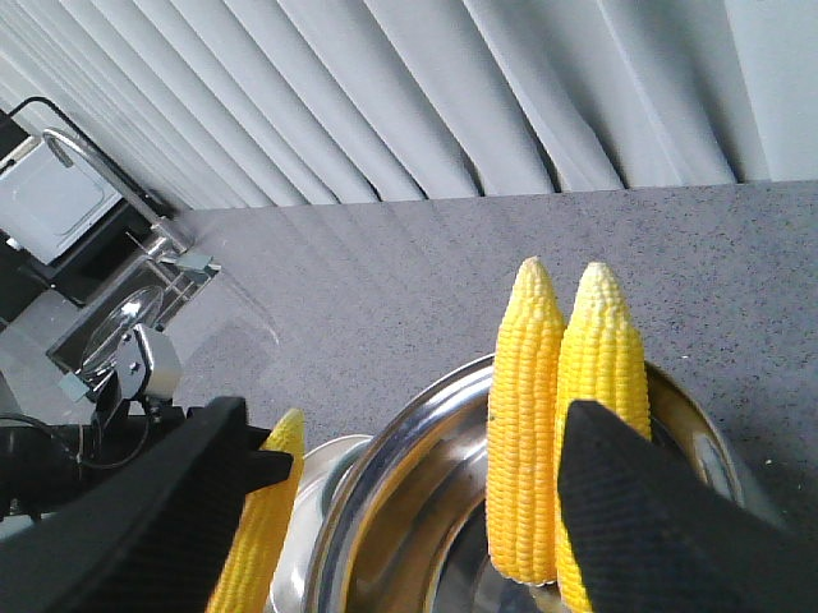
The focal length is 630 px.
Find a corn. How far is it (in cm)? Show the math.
Pixel: (524, 383)
Opposite edges: (518, 581), (530, 258)
Apparent size = √((530 − 518)² + (581 − 258)²) = 323 px
Physical size ≈ 17.7 cm
Distance = focal length × physical size ÷ apparent size = 630 × 17.7 ÷ 323 = 34.5 cm
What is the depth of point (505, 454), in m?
0.351
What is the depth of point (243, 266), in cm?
122.1
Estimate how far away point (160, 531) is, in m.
0.076
